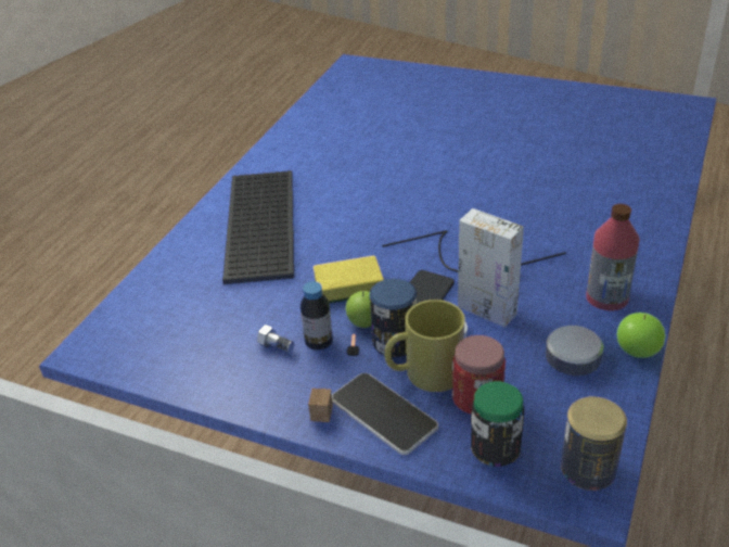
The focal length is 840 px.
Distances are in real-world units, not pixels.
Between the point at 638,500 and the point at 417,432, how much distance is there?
1129mm

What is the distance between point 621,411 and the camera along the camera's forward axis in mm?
1101

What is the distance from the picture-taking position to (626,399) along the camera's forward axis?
1.26m

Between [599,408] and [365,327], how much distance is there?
1.417ft

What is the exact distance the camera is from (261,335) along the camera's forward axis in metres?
1.38

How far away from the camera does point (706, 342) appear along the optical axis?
2539mm

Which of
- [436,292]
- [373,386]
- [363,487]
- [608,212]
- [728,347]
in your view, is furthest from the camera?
[728,347]

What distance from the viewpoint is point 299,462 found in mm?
2261

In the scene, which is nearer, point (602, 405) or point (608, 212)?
point (602, 405)

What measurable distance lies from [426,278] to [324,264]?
18.3 cm

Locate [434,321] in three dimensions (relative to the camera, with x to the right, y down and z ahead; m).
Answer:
(0.109, 0.075, 1.318)

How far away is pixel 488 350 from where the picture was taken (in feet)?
3.99

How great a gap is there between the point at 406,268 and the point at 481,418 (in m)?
0.46

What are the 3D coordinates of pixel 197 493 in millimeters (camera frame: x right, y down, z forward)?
(-183, 241, 921)

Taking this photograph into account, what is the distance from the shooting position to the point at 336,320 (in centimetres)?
143.5

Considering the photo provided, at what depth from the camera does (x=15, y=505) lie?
1.14 m

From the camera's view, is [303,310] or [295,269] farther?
[295,269]
